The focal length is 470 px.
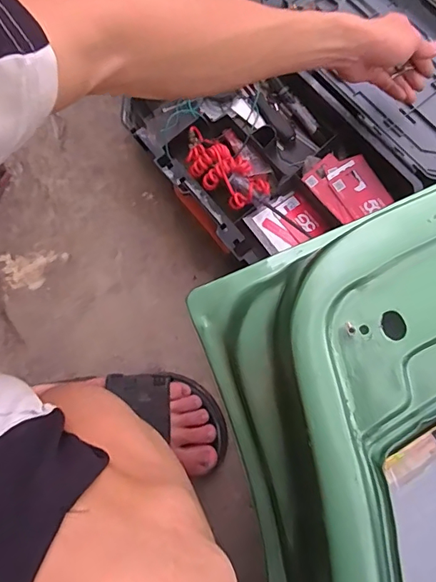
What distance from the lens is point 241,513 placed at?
1.960 ft

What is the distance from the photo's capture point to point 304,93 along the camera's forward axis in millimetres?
594

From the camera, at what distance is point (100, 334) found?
0.651 m

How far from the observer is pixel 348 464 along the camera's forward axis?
30.7 centimetres

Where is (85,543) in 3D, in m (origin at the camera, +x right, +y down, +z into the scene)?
(-0.047, 0.090, 0.194)

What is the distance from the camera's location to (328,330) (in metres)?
0.319

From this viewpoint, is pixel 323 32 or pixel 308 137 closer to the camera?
pixel 323 32

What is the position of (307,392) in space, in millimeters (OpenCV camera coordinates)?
(60, 64, 316)

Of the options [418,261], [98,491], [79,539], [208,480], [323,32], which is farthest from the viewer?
[208,480]

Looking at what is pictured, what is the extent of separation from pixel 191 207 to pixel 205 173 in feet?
0.150

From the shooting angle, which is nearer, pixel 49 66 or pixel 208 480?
pixel 49 66

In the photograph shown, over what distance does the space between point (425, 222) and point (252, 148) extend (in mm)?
336

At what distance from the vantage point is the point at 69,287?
2.185ft

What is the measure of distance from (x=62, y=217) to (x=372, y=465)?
1.740ft

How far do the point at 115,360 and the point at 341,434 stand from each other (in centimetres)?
39.6

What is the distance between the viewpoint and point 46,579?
17.9 centimetres

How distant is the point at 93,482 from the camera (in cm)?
22.8

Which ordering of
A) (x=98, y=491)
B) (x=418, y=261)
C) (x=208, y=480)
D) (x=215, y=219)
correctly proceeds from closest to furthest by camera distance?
(x=98, y=491) → (x=418, y=261) → (x=215, y=219) → (x=208, y=480)

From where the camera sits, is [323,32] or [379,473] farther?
[323,32]

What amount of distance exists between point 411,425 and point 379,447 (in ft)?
0.082

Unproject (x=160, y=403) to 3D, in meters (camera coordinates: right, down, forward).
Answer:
(-0.064, 0.125, 0.581)

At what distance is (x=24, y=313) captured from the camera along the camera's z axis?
675 mm

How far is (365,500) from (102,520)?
172 mm
